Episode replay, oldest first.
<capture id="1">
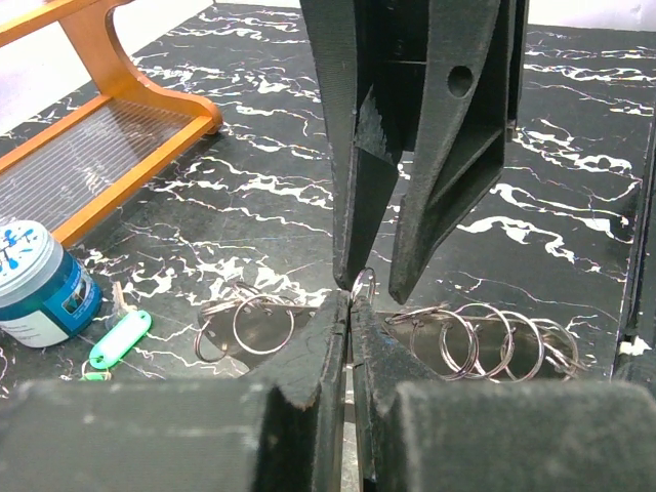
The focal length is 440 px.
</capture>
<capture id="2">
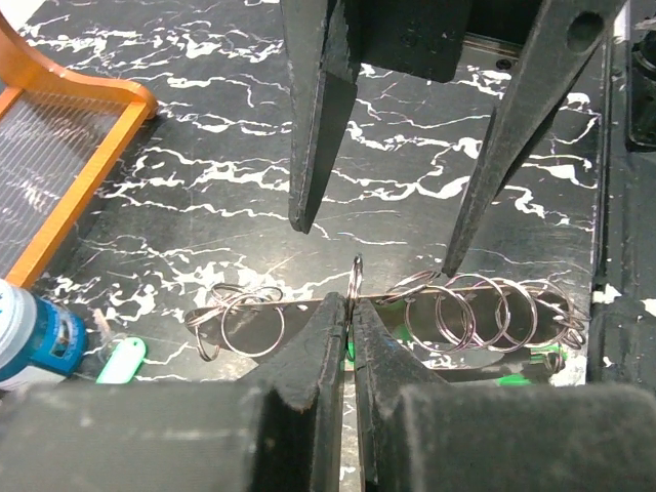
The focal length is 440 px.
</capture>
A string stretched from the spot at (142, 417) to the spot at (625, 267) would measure 33.9 cm.
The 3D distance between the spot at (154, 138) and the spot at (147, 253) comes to 13.3 cm.
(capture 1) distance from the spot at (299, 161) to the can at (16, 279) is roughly 24.9 cm
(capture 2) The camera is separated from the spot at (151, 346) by 33.4 cm.
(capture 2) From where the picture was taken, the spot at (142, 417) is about 3.2 cm away.
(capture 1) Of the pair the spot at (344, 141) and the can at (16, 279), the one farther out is the can at (16, 279).
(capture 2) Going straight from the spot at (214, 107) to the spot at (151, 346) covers 24.4 cm.
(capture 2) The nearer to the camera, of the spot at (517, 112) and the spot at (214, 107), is the spot at (517, 112).
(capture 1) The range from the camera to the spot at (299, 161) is 44.0 cm.
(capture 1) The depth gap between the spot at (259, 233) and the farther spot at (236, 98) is 16.8 cm.
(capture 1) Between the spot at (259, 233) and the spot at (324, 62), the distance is 23.8 cm.
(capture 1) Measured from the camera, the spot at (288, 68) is 58.5 cm away.
